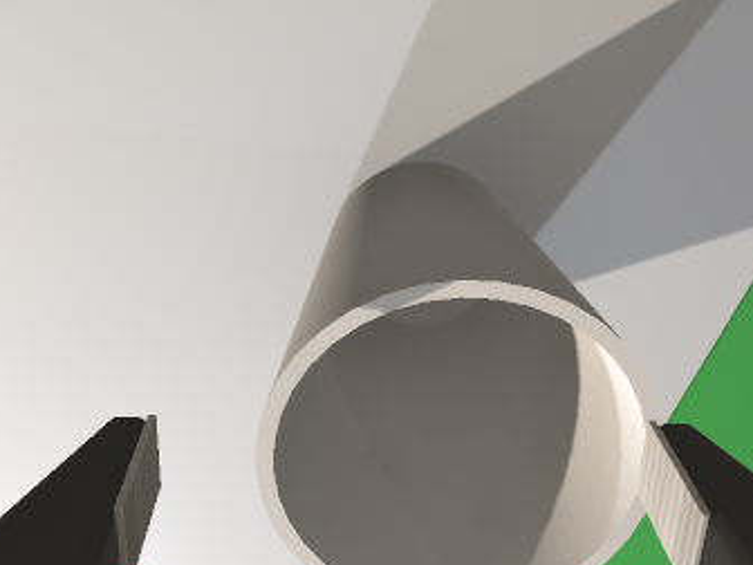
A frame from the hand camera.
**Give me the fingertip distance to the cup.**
Looks like 85mm.

